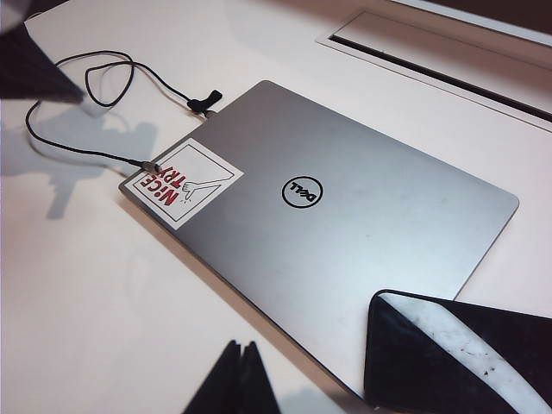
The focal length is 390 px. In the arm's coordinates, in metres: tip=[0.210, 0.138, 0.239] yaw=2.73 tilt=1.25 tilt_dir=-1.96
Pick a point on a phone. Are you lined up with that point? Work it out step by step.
Phone: at (447, 357)
Spot straight below the gripper: below the picture
Gap right in the picture ≈ 0.111 m
Gap up in the picture ≈ 0.065 m
Picture right, in the arm's axes = (cos(yaw), sin(yaw)) = (cos(2.73), sin(2.73)) = (-0.916, 0.400)
Picture up, in the arm's axes = (-sin(yaw), cos(yaw)) = (-0.400, -0.916)
Move = gap right * picture right + gap up * picture up = 0.111 * (-0.916, 0.400) + 0.065 * (-0.400, -0.916) = (-0.128, -0.015) m
New position = tip + move = (0.210, 0.138) + (-0.128, -0.015) = (0.082, 0.123) m
Length of the move = sqrt((-0.128)^2 + (-0.015)^2) = 0.129 m
Lined up (within 0.02 m)? 0.129 >= 0.02, so no
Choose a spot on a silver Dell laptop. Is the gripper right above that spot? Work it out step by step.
Silver Dell laptop: at (309, 209)
Spot straight below the gripper: below the picture
Gap right in the picture ≈ 0.019 m
Gap up in the picture ≈ 0.204 m
Picture right, in the arm's axes = (cos(yaw), sin(yaw)) = (cos(2.73), sin(2.73)) = (-0.916, 0.400)
Picture up, in the arm's axes = (-sin(yaw), cos(yaw)) = (-0.400, -0.916)
Move = gap right * picture right + gap up * picture up = 0.019 * (-0.916, 0.400) + 0.204 * (-0.400, -0.916) = (-0.099, -0.179) m
New position = tip + move = (0.210, 0.138) + (-0.099, -0.179) = (0.111, -0.041) m
Length of the move = sqrt((-0.099)^2 + (-0.179)^2) = 0.205 m
Lined up (within 0.02 m)? 0.205 >= 0.02, so no
